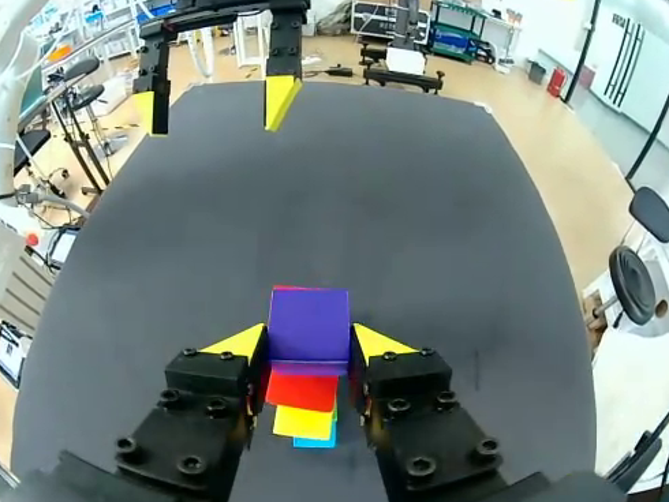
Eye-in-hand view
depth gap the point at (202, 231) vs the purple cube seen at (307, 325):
20.0 cm.
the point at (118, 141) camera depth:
156.2 cm.
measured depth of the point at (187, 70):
230.9 cm.
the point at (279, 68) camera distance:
15.1 cm.
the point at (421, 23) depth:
249.1 cm.
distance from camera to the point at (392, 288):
28.2 cm.
